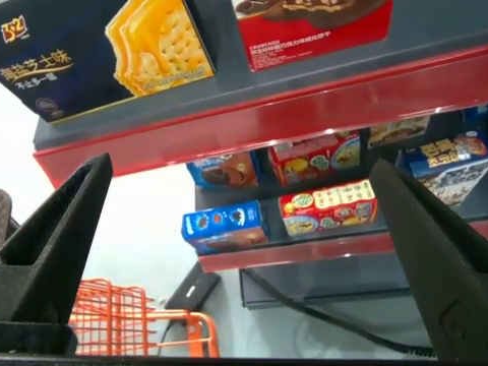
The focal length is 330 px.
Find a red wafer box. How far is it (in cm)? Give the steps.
Location: (294, 29)
Opposite edges: (242, 35), (386, 35)
Span in pixels = 386 − 242 = 144 px
True span ≈ 9.7 cm
Distance from the camera = focal length × true span / span in pixels = 330 × 9.7 / 144 = 22.2 cm
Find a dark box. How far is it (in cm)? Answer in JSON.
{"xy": [82, 55], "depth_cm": 23.7}
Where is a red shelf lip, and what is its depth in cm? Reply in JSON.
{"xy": [462, 79], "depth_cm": 21.9}
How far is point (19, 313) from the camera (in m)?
0.069
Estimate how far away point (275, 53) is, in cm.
23.2
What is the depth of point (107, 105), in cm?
27.9
